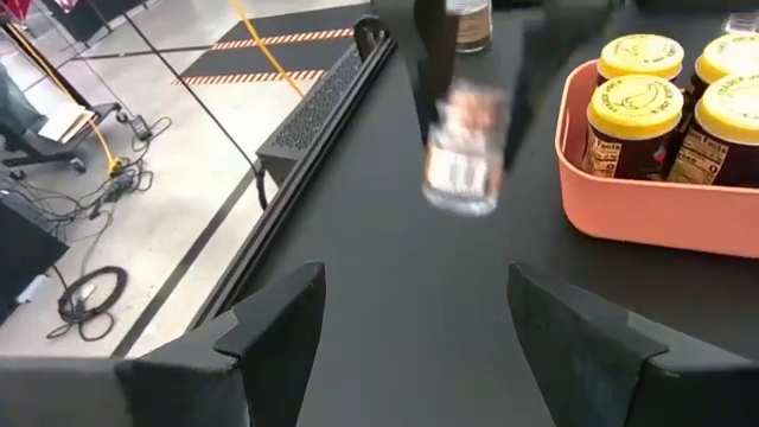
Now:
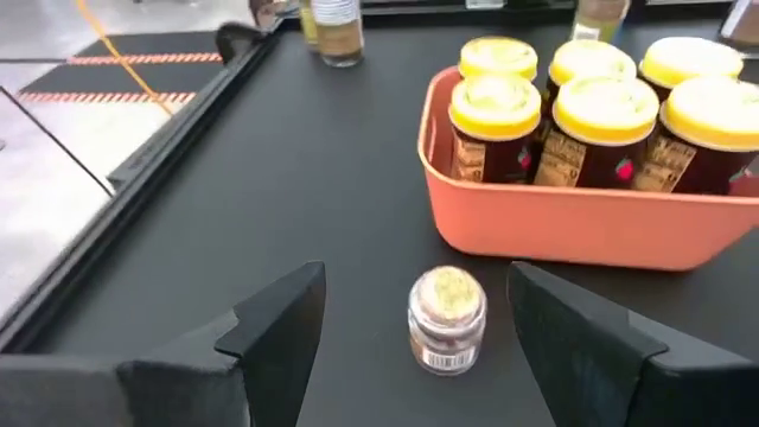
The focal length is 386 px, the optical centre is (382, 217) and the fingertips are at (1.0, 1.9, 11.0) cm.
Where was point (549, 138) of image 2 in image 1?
[689, 135]
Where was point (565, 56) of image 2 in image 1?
[714, 53]
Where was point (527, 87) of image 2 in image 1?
[669, 88]
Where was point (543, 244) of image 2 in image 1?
[672, 234]
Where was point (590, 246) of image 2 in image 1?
[723, 237]
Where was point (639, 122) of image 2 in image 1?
out of view
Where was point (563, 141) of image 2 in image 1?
[704, 139]
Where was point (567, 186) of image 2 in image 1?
[702, 182]
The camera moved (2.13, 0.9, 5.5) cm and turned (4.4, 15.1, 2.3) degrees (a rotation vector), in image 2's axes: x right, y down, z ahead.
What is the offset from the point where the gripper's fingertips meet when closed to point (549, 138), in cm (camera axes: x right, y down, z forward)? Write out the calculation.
In image 1: (689, 135)
Lens distortion: small
Corrected for the turn = (689, 135) rotated by (-4.4, -15.1, -2.3) degrees = (544, 167)
Shift in y = 167 − 138 = 29 px
Pixels from centre = 167 − 217 = -50 px
Depth = (focal length × move down − pixels from centre × move ahead) / shift = (386 × 0.9 − (-50) × 5.5) / 29 = (347.4 − (-275)) / 29 = 622.4 / 29 = 21.5 cm
Right of the camera = (x − centre x) × depth / focal length = (549 − 382) × 21.5 / 386 = 9.3 cm
Down from the camera = (y − centre y) × depth / focal length = (138 − 217) × 21.5 / 386 = -4.4 cm
From the fingertips = (right, down, depth) − fingertips = (9.3, -4.4, 21.5) − (1.0, 1.9, 11.0) = (8.3, -6.3, 10.5) cm
Between the fingers? no
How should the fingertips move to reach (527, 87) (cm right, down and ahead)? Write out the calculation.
In image 1: (669, 88)
Lens distortion: small
Corrected for the turn = (669, 88) rotated by (-4.4, -15.1, -2.3) degrees = (527, 127)
Shift in y = 127 − 87 = 40 px
Pixels from centre = 127 − 217 = -90 px
Depth = (focal length × move down − pixels from centre × move ahead) / shift = (386 × 0.9 − (-90) × 5.5) / 40 = (347.4 − (-495)) / 40 = 842.4 / 40 = 21.1 cm
Right of the camera = (x − centre x) × depth / focal length = (527 − 382) × 21.1 / 386 = 7.9 cm
Down from the camera = (y − centre y) × depth / focal length = (87 − 217) × 21.1 / 386 = -7.1 cm
From the fingertips = (right, down, depth) − fingertips = (7.9, -7.1, 21.1) − (1.0, 1.9, 11.0) = (6.9, -9.0, 10.1) cm
Between the fingers? no
